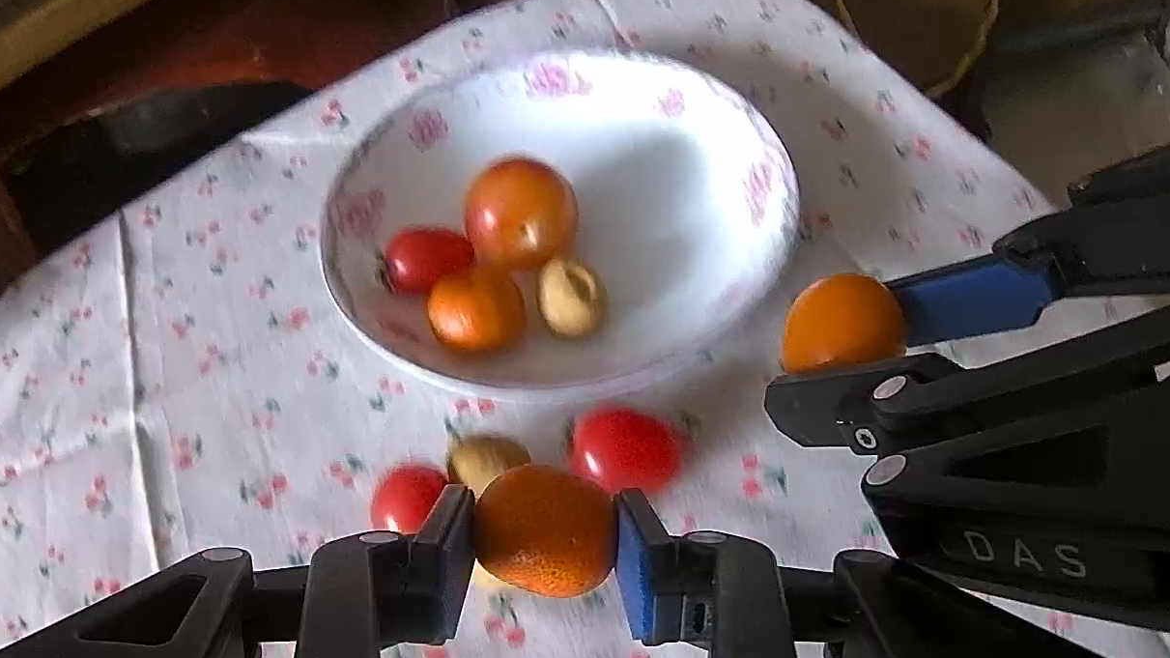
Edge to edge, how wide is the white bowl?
17.2 centimeters

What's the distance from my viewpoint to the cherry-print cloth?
26.6 centimeters

